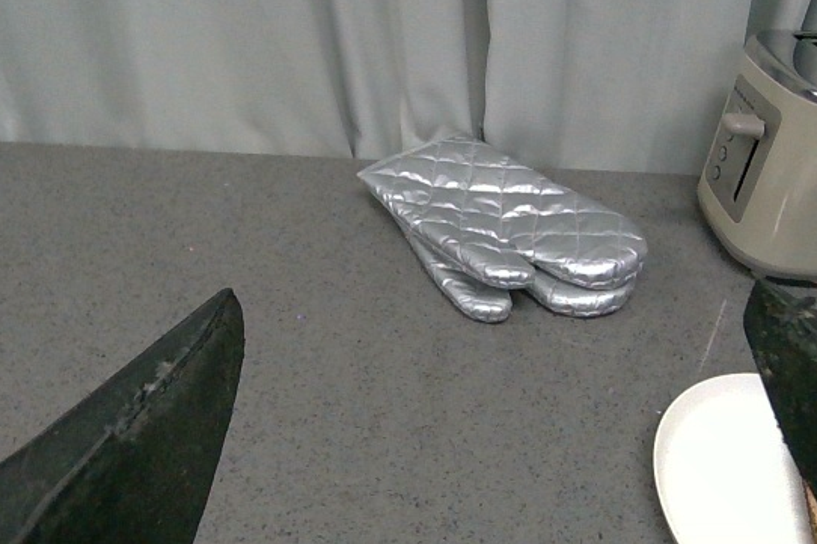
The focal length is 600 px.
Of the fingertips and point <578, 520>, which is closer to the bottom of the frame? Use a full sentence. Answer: Point <578, 520> is nearer the bottom of the frame than the fingertips.
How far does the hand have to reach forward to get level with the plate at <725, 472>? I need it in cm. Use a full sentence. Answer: The remaining forward travel before the fingers are even with the plate at <725, 472> is 16.0 centimetres.
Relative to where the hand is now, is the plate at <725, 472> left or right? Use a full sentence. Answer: Measured against the claw, the plate at <725, 472> lies right.
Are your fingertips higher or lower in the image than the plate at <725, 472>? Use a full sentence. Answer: The fingertips are higher in the image.
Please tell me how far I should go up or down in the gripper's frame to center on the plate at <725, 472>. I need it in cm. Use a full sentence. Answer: The gripper's vertical error to the plate at <725, 472>, expressed in its own frame, is 27.6 centimetres down.
